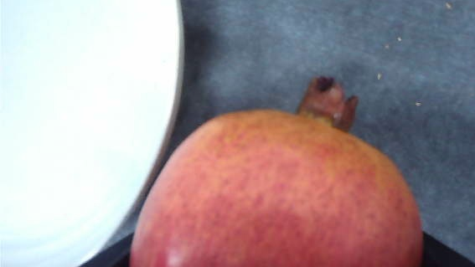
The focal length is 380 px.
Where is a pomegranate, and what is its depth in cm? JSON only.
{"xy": [276, 231], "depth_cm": 7.2}
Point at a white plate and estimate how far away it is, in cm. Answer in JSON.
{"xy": [76, 96], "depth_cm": 16.2}
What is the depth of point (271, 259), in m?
0.071
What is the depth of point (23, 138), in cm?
16.8
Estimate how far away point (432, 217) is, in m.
0.133
